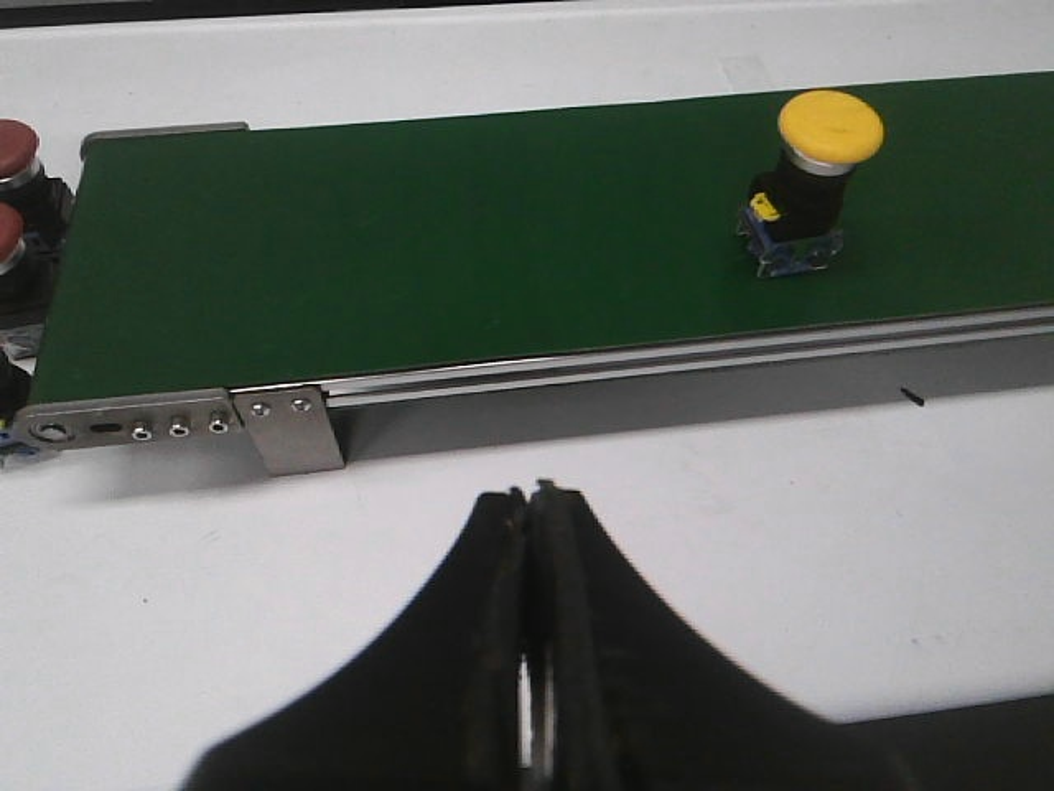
1. I'd like the distance from the camera to the yellow button at 832,127. Give it in cm. Return JSON.
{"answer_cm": 30.8}
2. I'd like the distance from the camera to the green conveyor belt. Give it in cm. Return JSON.
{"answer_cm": 35.0}
3. Does the yellow button at 832,127 measure wider than 8 cm across? Return JSON.
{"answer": false}
